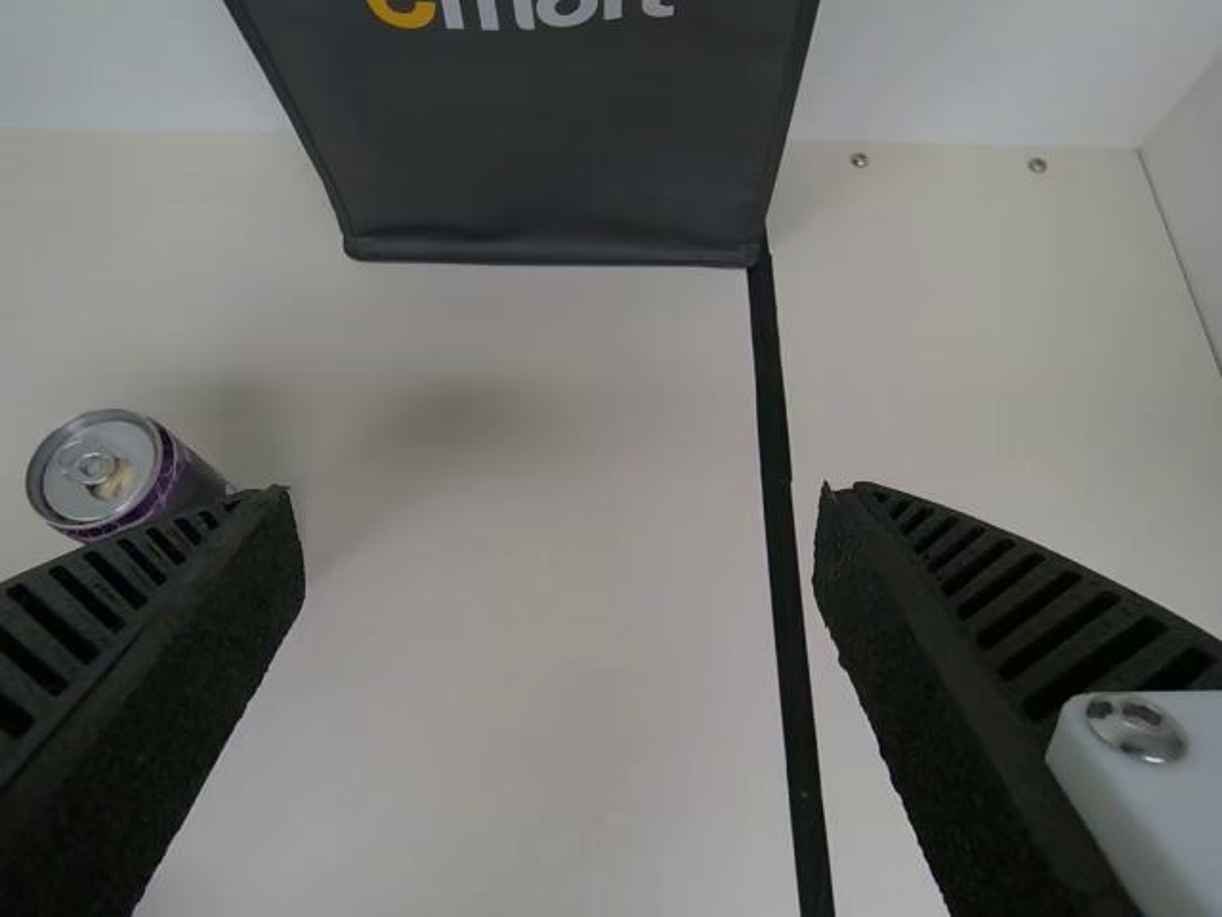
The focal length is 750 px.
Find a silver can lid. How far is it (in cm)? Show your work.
Position in the image: (96, 467)
Edge pixels: (29, 467), (159, 467)
Apparent size = 159 − 29 = 130 px
True size ≈ 5.4 cm
Distance from the camera = focal length × true size ÷ apparent size = 750 × 5.4 ÷ 130 = 31.2 cm
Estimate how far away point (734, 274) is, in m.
0.54
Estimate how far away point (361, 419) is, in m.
0.48
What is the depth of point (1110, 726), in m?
0.06
